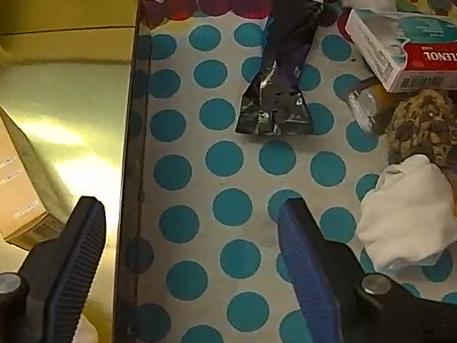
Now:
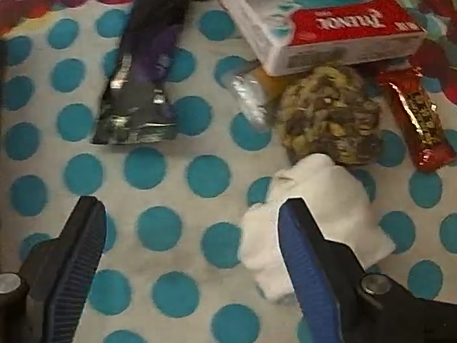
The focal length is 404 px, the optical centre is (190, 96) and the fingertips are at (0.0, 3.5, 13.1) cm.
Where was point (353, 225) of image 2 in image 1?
[444, 209]
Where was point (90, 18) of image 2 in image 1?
[229, 28]
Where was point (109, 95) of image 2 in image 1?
[253, 94]
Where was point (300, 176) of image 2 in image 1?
[407, 170]
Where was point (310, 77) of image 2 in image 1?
[417, 96]
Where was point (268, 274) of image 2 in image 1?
[378, 245]
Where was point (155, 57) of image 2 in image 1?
[292, 68]
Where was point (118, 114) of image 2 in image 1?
[263, 110]
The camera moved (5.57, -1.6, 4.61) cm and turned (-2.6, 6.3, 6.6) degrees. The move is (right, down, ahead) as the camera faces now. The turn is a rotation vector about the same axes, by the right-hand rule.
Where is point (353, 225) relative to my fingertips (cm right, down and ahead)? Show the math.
Same point in image 1: (444, 209)
Lens distortion: too large to triangulate
Estimated depth ≈ 15.4 cm
Right of the camera ≈ 6.9 cm
Down from the camera ≈ 5.4 cm
Offset = (right, down, depth) − fingertips = (6.9, 5.4, 15.4) − (0.0, 3.5, 13.1) = (6.9, 1.9, 2.3) cm
Between the fingers? no
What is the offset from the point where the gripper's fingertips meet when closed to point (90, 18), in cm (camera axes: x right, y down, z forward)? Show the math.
Same point in image 1: (229, 28)
Lens distortion: small
With the camera's turn undone = (229, 28) rotated by (2.6, -6.3, -6.6) degrees = (176, 8)
Parallax in x = 176 − 90 = 86 px
Pixels from centre = 176 − 190 = -14 px
Depth = (focal length × move right − pixels from centre × move ahead) / parallax = (404 × 5.57 − (-14) × 4.61) / 86 = (2250.28 − (-64.54)) / 86 = 2314.82 / 86 = 26.9 cm
Right of the camera ≈ -6.9 cm
Down from the camera ≈ -5.4 cm
Offset = (right, down, depth) − fingertips = (-6.9, -5.4, 26.9) − (0.0, 3.5, 13.1) = (-6.9, -8.9, 13.8) cm
Between the fingers? no
